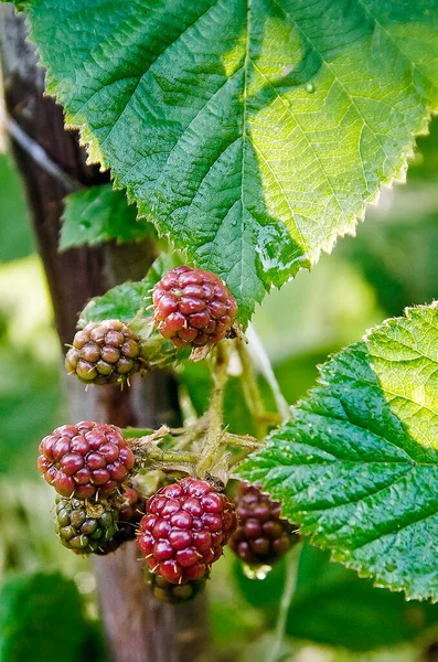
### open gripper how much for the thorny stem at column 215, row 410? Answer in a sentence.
From the image, the width of the thorny stem at column 215, row 410 is estimated at 0.3 cm.

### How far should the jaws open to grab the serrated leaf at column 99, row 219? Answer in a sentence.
The serrated leaf at column 99, row 219 is roughly 1.3 cm across.

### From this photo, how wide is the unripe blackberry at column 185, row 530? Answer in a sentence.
The breadth of the unripe blackberry at column 185, row 530 is about 1.8 cm.

